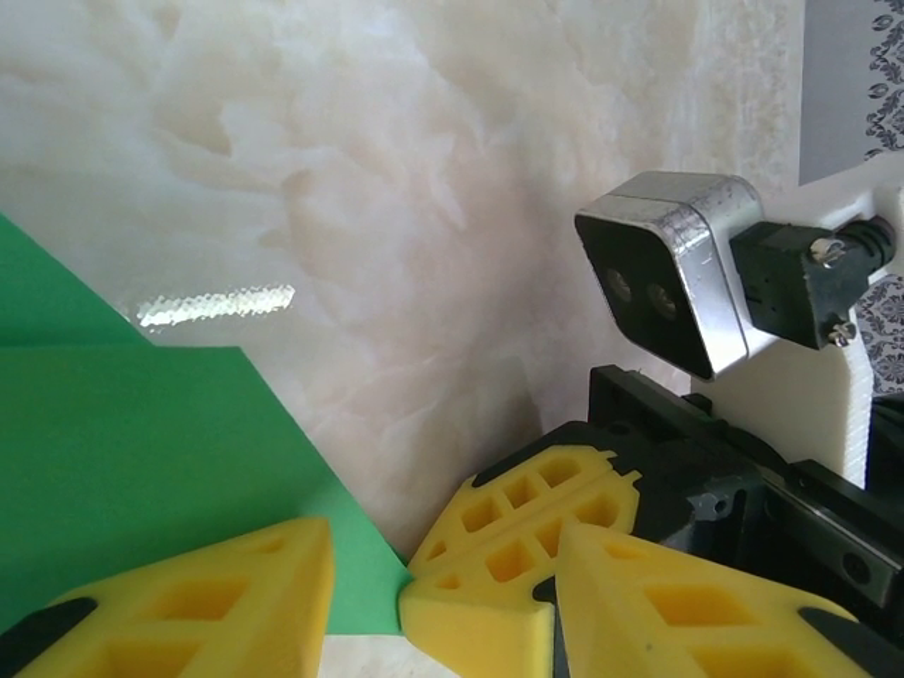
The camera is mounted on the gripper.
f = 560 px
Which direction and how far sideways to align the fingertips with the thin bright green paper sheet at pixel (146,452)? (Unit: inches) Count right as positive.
-1.9
